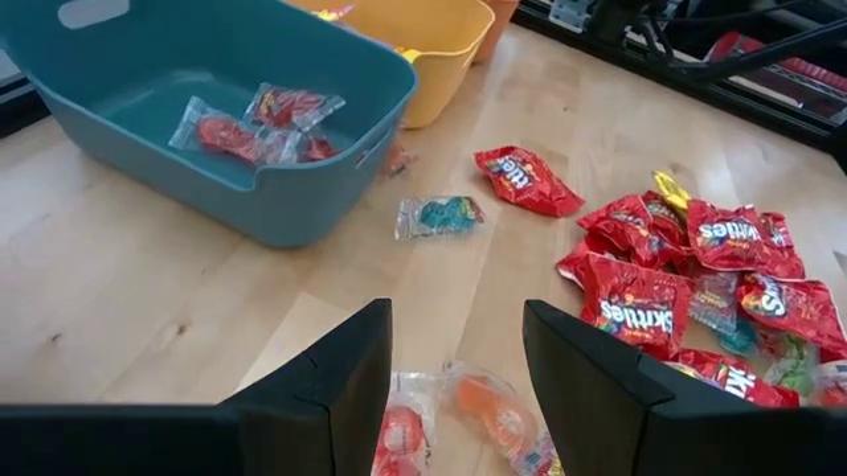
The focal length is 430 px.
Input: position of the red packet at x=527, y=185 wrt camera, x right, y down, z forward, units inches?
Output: (3.1, -1.8, 13.3)
